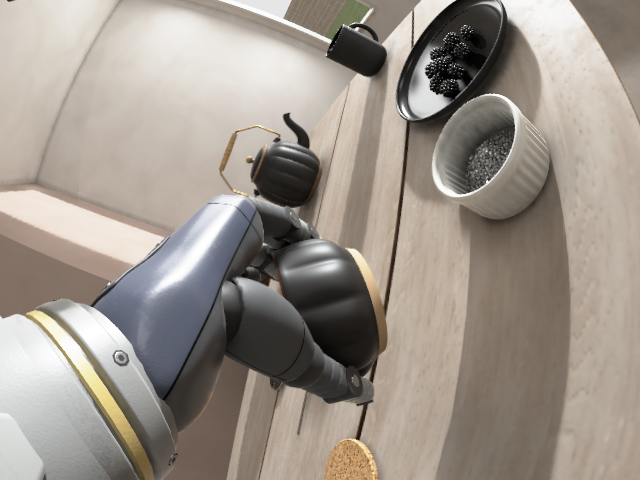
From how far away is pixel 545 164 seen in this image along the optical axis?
0.568ft

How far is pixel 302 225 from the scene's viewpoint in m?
0.191

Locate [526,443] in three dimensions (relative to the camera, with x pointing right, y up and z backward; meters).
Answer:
(0.123, -0.121, -0.127)

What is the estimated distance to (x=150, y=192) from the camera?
2248mm

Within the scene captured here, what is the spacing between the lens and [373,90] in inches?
22.23

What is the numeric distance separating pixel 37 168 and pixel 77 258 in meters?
1.674

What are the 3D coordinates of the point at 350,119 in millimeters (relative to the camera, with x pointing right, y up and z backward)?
(67, 264, -641)

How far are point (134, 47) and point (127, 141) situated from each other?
0.889 metres

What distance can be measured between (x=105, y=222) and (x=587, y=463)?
239.5cm

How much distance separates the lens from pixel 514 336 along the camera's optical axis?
169mm

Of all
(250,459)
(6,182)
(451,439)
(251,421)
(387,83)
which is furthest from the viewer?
(6,182)

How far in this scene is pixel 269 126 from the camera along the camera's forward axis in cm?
249.2

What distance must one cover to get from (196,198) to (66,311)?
8.311 feet

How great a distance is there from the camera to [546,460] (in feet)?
0.361

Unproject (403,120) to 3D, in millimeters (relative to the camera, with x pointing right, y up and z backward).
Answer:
(120, 171, -411)

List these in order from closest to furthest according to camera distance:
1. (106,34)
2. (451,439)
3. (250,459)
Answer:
(451,439)
(250,459)
(106,34)

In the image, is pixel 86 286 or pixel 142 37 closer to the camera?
pixel 86 286

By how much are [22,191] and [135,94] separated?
1.226 meters

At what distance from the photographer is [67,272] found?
1.023 m

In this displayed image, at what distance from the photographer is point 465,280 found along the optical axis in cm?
22.8

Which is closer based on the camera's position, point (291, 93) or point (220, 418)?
point (220, 418)

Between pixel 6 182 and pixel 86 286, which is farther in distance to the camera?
pixel 6 182

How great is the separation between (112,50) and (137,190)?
4.422ft
